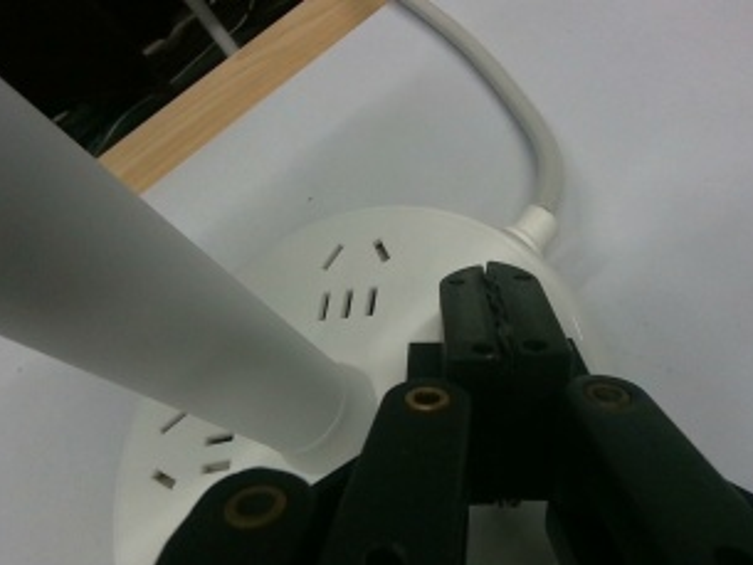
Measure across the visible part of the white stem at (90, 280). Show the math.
Real span ≈ 2.2 cm
Opposite edges: (34, 350), (151, 207)
Apparent span = √((151 − 34)² + (350 − 207)²) = 185 px
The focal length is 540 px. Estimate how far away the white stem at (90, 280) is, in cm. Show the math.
Distance = focal length × real span ÷ apparent span = 540 × 2.2 ÷ 185 = 6.4 cm
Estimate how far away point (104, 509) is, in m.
0.166
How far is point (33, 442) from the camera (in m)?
0.192
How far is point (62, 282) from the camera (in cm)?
5.9
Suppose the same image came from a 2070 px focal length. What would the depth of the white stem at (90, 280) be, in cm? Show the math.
Distance = focal length × real span ÷ apparent span = 2070 × 2.2 ÷ 185 = 24.6 cm
